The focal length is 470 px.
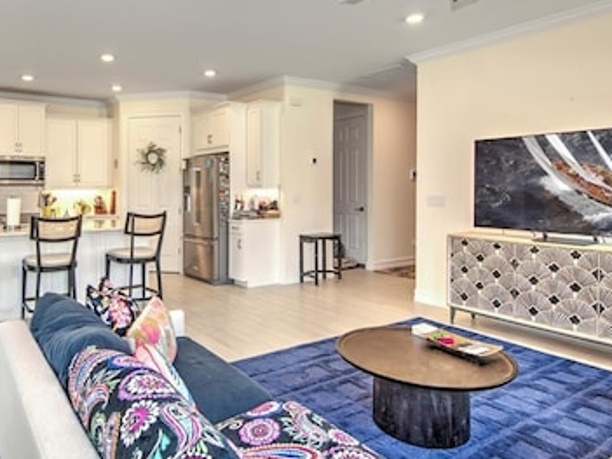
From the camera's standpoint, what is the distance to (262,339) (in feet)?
13.5

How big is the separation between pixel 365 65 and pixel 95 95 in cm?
410

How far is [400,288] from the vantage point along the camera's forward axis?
21.0 ft

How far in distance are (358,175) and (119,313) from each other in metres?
6.39

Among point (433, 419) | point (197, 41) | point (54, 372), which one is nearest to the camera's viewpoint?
point (54, 372)

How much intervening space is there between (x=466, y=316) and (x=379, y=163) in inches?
132

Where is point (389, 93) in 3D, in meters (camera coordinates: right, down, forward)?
(1.26, -2.19, 7.68)

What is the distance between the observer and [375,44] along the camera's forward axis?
4.94m

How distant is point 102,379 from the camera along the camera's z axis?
126 centimetres

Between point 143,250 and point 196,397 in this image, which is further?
point 143,250

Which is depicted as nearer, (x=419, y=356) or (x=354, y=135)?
(x=419, y=356)

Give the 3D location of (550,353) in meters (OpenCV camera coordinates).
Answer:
(1.85, 0.95, 4.19)

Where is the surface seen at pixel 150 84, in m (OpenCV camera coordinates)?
(-2.22, -2.07, 6.24)

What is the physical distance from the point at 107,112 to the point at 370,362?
6522 mm

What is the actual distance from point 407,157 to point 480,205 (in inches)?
138

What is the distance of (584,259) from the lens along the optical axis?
408 cm

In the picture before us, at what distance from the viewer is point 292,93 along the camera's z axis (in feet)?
20.9

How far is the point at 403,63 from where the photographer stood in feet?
19.0

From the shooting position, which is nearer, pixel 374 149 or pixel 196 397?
pixel 196 397

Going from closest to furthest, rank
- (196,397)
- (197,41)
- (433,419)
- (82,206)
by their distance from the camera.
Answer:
(196,397)
(433,419)
(197,41)
(82,206)

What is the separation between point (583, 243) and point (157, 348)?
12.1 ft

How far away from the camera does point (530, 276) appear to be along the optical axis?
4.36m

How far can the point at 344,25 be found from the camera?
4.28 meters
